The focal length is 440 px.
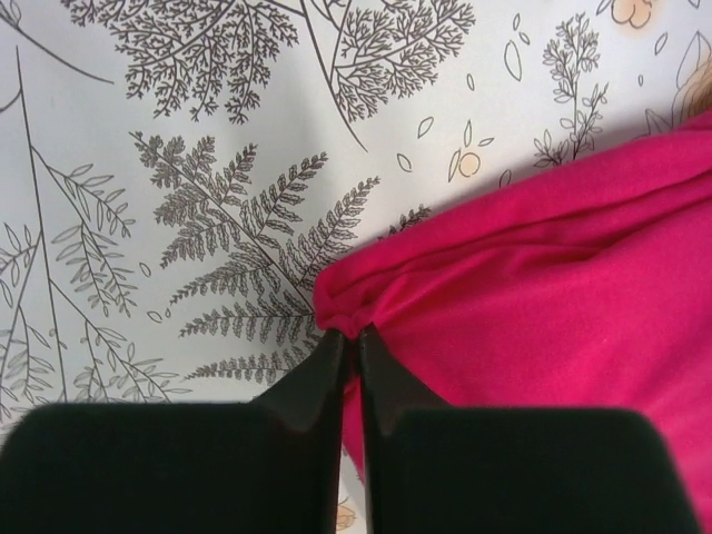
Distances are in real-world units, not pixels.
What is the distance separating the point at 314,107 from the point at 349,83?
0.01m

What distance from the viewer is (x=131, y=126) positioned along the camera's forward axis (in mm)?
120

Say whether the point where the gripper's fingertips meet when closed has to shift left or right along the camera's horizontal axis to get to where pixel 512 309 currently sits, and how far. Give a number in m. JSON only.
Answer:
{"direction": "right", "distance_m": 0.050}

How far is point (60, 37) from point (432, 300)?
0.12 meters

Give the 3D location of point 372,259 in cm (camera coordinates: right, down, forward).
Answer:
(0.5, -0.4, 14.1)

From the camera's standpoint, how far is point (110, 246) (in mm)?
132

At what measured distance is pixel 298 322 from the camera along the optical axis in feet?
0.50

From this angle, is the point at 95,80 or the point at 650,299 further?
the point at 650,299

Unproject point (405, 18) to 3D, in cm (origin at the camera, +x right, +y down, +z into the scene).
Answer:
(1.4, -7.0, 12.0)

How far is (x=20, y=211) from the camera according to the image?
12.4 cm

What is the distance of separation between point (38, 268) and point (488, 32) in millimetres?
151

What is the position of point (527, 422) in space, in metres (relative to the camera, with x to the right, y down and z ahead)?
(0.013, 0.011, 0.033)

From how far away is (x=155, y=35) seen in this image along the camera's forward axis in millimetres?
113

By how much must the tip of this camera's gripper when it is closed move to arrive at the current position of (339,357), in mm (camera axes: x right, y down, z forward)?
(-3, 2, -41)

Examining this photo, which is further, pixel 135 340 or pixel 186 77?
pixel 135 340

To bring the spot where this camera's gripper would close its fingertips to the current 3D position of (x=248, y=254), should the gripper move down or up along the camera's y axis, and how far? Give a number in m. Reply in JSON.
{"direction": "up", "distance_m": 0.025}

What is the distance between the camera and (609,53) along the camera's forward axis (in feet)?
0.43

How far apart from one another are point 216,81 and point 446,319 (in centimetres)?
9.7

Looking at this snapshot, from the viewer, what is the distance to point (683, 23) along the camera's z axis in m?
0.13

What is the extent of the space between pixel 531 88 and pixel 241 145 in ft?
0.29

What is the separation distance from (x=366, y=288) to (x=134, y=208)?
0.07m

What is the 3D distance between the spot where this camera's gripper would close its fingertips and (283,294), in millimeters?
26

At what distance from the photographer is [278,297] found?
147 mm

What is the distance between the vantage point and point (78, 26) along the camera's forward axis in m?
0.11
